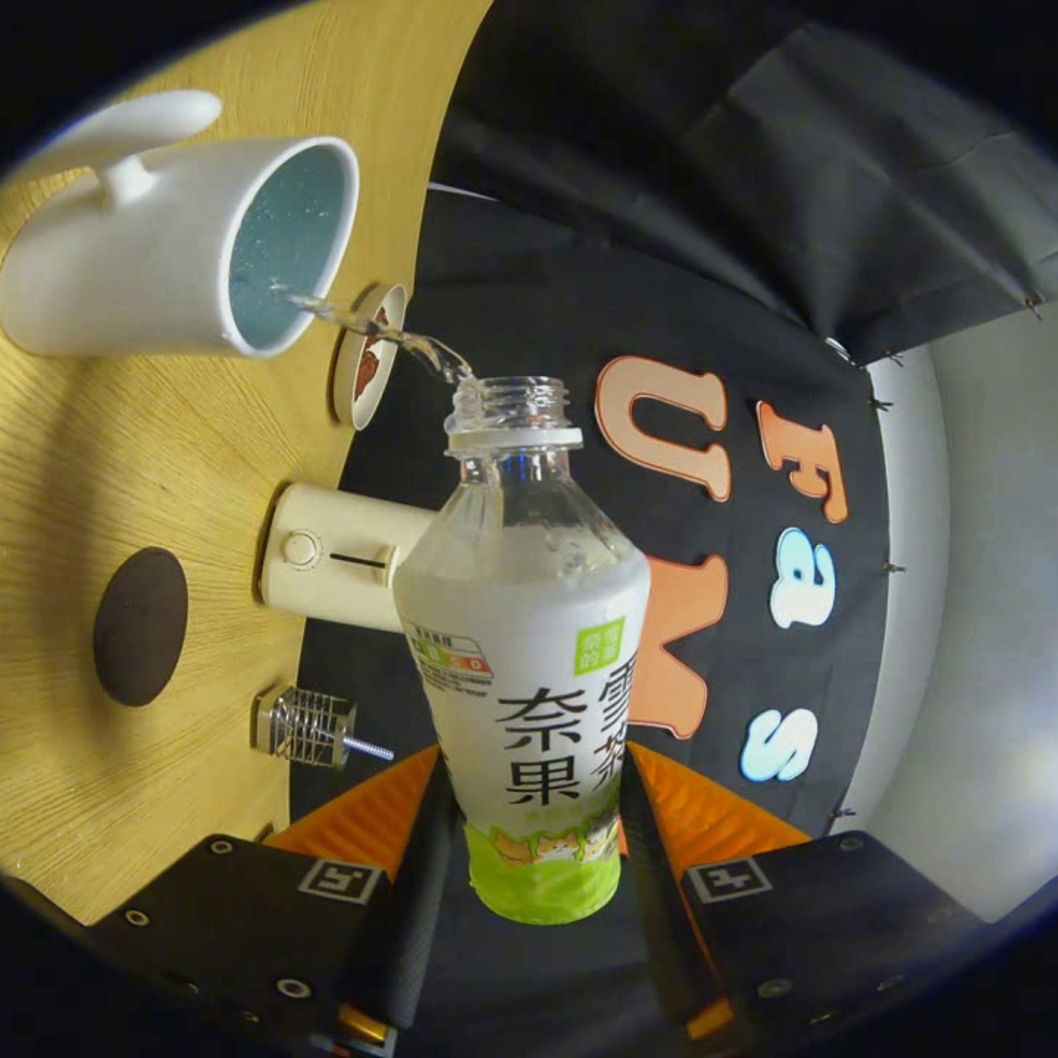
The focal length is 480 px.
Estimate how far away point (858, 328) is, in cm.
96.4
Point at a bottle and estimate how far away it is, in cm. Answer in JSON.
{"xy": [523, 575], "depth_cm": 8.3}
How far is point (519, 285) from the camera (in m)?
0.724
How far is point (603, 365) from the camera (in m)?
0.757
